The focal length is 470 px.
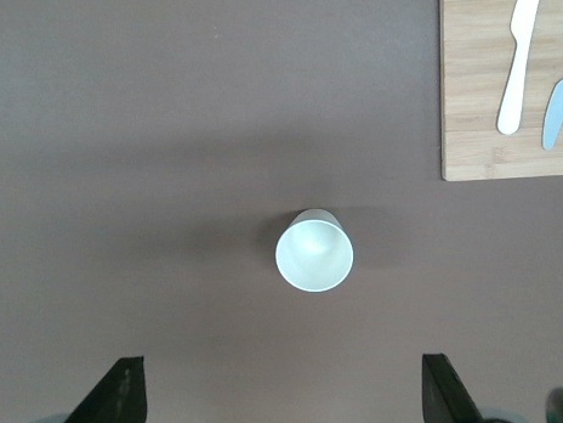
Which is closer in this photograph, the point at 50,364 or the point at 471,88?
the point at 471,88

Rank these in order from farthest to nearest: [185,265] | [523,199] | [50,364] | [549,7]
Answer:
[50,364]
[185,265]
[523,199]
[549,7]

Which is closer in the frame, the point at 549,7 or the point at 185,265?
the point at 549,7

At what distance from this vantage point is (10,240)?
23.05 inches

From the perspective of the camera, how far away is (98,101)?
53.1 cm

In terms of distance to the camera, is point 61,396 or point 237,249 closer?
point 237,249

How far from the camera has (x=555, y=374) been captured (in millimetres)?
571

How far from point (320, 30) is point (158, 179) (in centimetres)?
24.6

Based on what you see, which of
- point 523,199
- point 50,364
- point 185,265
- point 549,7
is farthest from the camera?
point 50,364

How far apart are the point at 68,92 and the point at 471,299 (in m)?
0.523

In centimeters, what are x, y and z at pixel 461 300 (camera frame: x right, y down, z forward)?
(21.8, 10.7, 55.6)

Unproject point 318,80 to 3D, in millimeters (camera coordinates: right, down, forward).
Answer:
(41, -142, 504)

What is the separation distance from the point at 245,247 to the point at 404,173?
0.204m

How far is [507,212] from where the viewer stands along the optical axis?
1.713 feet

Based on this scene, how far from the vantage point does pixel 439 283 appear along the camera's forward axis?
21.77 inches

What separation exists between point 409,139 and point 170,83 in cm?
27.1

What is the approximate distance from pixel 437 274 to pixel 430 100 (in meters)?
0.204

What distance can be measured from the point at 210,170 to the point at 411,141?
9.04 inches

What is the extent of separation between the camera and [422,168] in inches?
20.42

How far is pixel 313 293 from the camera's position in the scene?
571 mm

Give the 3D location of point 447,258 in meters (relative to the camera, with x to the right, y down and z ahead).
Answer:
(0.196, 0.055, 0.544)

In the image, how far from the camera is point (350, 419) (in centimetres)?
61.2

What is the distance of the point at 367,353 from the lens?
0.585 metres
